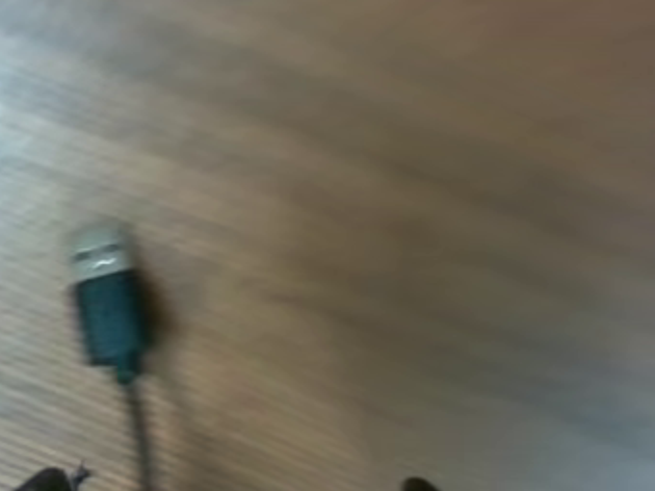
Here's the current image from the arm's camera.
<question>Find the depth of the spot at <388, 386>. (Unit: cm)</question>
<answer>14.9 cm.</answer>
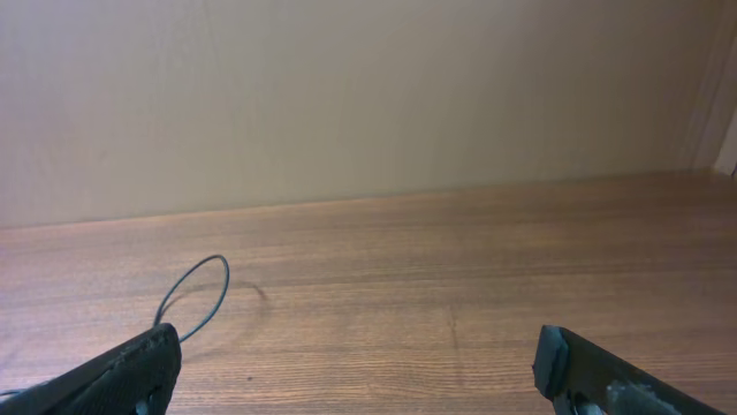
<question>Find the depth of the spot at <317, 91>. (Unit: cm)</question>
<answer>57.1 cm.</answer>
